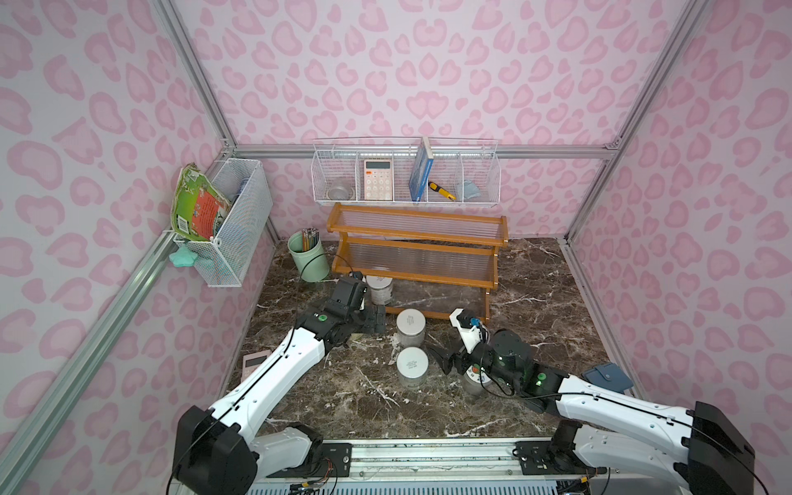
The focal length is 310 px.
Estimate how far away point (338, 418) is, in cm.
81.5
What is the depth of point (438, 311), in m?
1.022
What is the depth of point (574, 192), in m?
1.116
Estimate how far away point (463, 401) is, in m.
0.838
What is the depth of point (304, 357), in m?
0.504
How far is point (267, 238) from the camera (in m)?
1.224
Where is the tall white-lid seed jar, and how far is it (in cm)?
(411, 322), 88.1 cm
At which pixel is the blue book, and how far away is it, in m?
(422, 170), 0.887 m
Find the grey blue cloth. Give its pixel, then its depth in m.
(470, 190), 1.025 m
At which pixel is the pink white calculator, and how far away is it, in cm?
(378, 175), 95.6 cm
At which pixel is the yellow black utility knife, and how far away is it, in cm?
(432, 185), 100.0 cm
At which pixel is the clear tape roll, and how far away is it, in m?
(338, 192), 0.980 m
